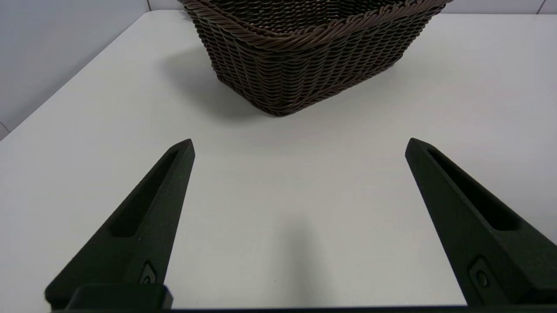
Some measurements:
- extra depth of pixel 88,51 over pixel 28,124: 11.6 centimeters.
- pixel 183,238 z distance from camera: 20.5 centimeters.
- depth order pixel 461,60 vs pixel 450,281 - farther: Pixel 461,60.
